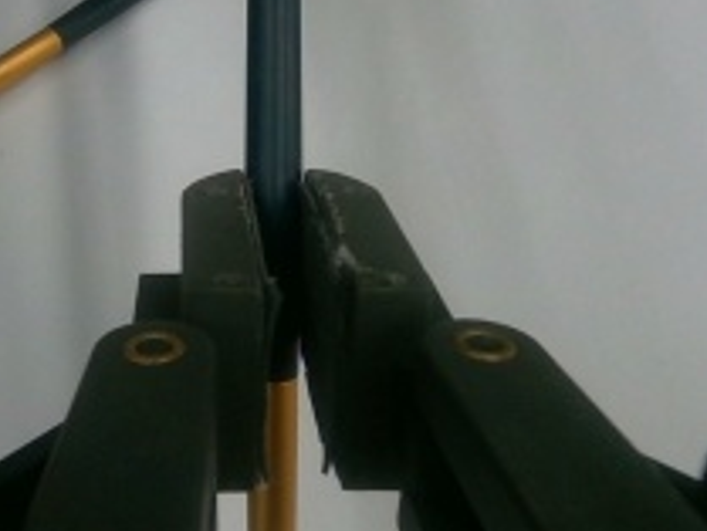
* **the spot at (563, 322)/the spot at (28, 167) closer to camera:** The spot at (28, 167).
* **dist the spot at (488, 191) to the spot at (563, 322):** 4.0 centimeters.
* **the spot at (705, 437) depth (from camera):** 20.3 centimeters.
